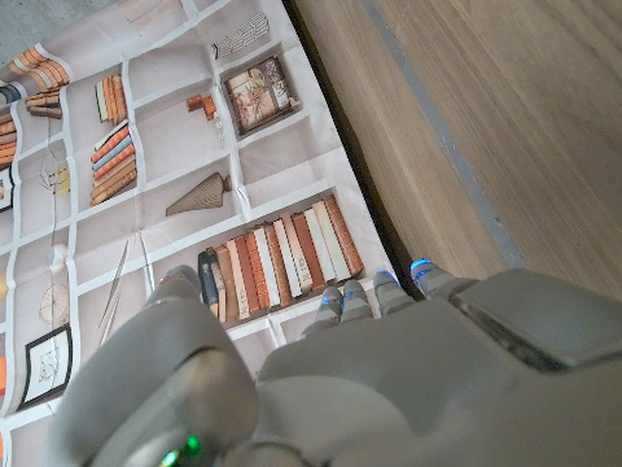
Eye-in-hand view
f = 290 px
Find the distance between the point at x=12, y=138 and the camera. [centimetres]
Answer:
61.1 cm
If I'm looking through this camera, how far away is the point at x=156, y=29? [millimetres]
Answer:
680 mm
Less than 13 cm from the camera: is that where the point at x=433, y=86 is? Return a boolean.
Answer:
False
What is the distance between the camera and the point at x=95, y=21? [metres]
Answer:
0.647 m
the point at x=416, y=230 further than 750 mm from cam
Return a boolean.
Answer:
False
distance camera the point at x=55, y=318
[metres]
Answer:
0.461 m
